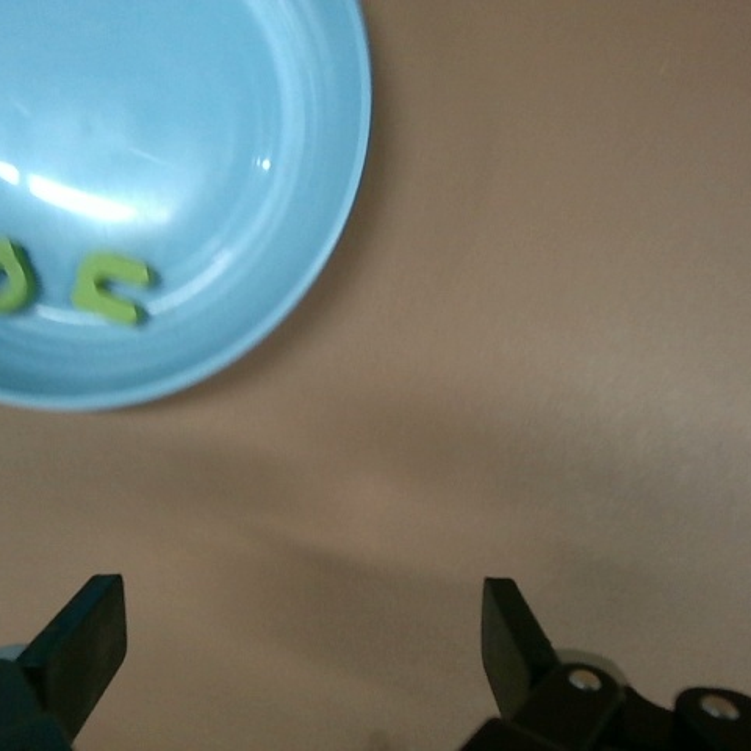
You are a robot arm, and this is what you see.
If I wanted my jaws lined up with the blue plate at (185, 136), how far would I slide sideways? (in inches)
Answer: Estimate: 1.8 inches left.
If we only count the gripper's forward direction, how far is the blue plate from the fingertips? (in inches)
Answer: About 2.5 inches along the axis.
